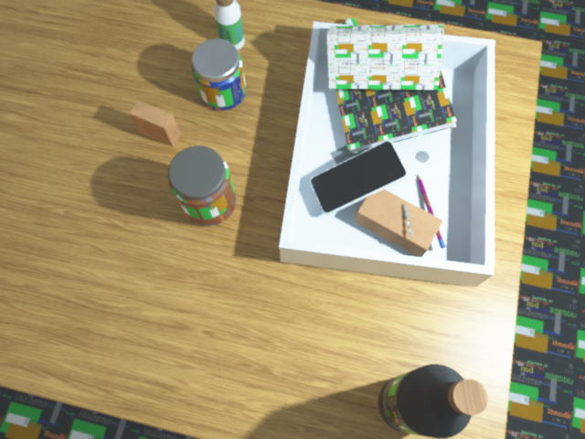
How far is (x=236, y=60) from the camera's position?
82.9 centimetres

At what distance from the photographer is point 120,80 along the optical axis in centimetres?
93.3

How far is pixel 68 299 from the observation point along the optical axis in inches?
31.34

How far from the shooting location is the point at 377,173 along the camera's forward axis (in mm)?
800

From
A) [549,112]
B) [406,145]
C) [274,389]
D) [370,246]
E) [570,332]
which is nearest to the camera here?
[274,389]

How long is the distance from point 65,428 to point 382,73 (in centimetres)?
129.5

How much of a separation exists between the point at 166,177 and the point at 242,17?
347 millimetres

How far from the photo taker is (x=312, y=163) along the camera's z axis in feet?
2.849

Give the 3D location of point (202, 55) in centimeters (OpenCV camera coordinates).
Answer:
(-14.3, -26.1, 83.3)

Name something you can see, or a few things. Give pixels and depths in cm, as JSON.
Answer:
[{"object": "box", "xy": [385, 57], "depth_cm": 80.0}, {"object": "book", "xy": [392, 114], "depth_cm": 84.7}]

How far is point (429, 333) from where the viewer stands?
0.772 m

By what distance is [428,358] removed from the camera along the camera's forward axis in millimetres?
760

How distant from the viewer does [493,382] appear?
0.747 metres

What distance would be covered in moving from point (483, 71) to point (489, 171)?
195mm

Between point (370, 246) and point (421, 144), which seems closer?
point (370, 246)

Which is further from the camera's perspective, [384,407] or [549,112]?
[549,112]

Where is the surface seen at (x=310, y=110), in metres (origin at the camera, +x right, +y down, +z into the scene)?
(0.031, -0.188, 0.904)

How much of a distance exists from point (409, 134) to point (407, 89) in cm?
7.1
